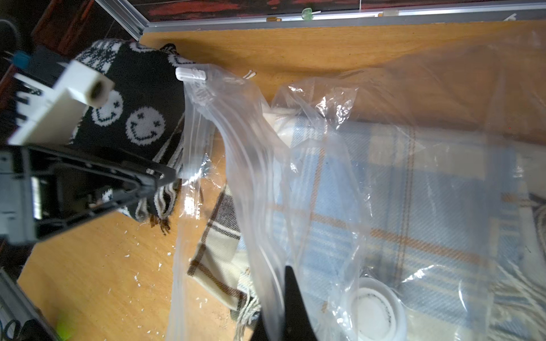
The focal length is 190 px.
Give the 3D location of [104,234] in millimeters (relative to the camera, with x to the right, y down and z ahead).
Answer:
(-366, 131, 411)

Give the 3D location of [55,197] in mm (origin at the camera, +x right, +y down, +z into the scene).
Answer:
(-162, 19, 141)

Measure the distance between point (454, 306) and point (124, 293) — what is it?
491 mm

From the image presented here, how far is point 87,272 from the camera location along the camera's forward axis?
1.307 ft

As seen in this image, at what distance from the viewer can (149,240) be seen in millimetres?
368

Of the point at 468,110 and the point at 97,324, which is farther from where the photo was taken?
the point at 97,324

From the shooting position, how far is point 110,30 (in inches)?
22.24

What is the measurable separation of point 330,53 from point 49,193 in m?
0.408

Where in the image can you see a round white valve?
[374, 309]

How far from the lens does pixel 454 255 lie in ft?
0.607

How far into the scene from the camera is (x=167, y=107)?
1.055 ft

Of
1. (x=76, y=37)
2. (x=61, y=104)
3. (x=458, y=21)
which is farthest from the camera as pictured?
(x=76, y=37)

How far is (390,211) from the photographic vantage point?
0.686ft

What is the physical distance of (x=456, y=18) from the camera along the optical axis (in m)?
0.301

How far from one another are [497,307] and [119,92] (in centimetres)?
53.6

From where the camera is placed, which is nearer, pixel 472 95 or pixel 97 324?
pixel 472 95

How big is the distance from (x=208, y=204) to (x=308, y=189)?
0.193 metres

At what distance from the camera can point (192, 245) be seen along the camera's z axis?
1.093 feet
